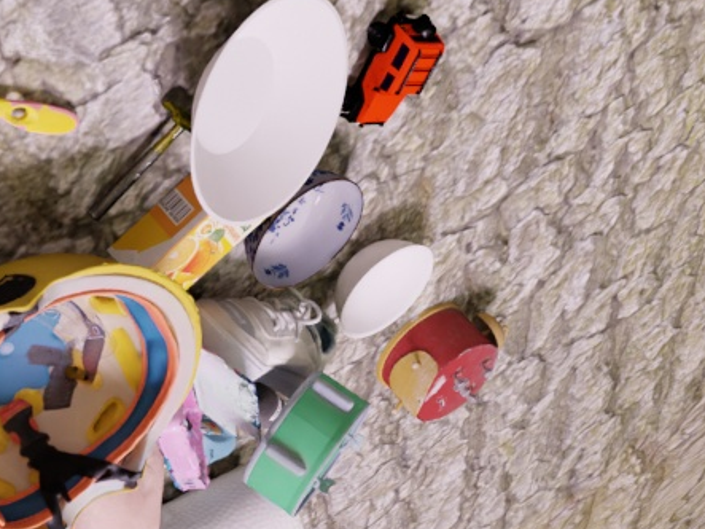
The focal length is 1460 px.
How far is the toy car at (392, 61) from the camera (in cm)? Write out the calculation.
Opposite edges: (406, 10), (365, 125)
Actual span ≈ 9.6 cm
Span in pixels = √((406 − 365)² + (125 − 10)²) = 122 px
Distance from the camera = focal length × actual span / span in pixels = 1460 × 9.6 / 122 = 114.9 cm
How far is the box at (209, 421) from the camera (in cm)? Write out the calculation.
Opposite edges: (236, 372), (179, 490)
Actual span ≈ 11.2 cm
Span in pixels = √((236 − 179)² + (490 − 372)²) = 131 px
Distance from the camera = focal length × actual span / span in pixels = 1460 × 11.2 / 131 = 124.8 cm
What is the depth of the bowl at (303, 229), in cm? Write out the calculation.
Opposite edges: (257, 279), (358, 184)
Actual span ≈ 11.5 cm
Span in pixels = √((358 − 257)² + (279 − 184)²) = 139 px
Distance from the camera = focal length × actual span / span in pixels = 1460 × 11.5 / 139 = 120.8 cm
